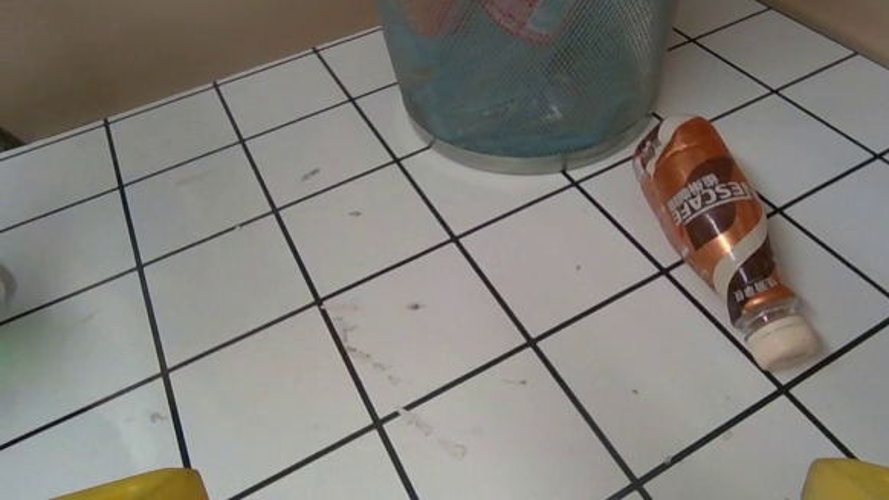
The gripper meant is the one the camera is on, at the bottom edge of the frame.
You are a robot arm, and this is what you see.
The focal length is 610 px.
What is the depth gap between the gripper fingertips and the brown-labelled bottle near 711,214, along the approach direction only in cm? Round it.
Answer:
26
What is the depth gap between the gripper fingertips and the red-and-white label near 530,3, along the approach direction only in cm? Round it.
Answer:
31
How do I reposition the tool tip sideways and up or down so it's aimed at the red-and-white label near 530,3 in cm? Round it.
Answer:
right by 2 and up by 6
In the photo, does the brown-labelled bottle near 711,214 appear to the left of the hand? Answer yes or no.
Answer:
no
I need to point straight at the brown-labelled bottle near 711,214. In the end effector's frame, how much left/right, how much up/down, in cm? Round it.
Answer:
right by 12 and down by 5
